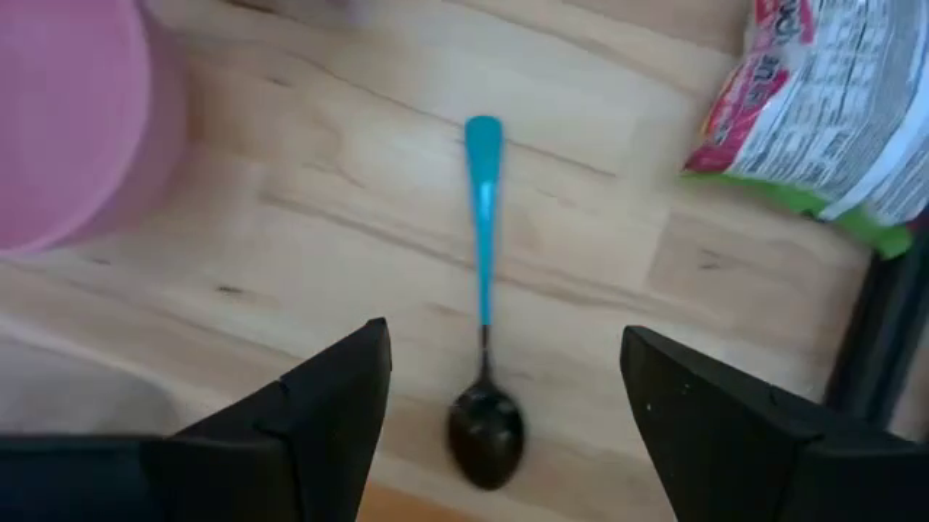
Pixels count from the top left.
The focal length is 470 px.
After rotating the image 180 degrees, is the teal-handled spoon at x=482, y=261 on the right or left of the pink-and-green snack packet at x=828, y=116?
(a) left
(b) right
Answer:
(b)
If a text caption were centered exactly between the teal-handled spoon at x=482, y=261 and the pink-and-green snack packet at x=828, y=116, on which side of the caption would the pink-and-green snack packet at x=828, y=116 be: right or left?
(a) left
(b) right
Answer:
(b)
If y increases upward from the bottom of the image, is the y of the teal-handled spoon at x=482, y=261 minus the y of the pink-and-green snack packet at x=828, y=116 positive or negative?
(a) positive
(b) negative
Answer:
(b)
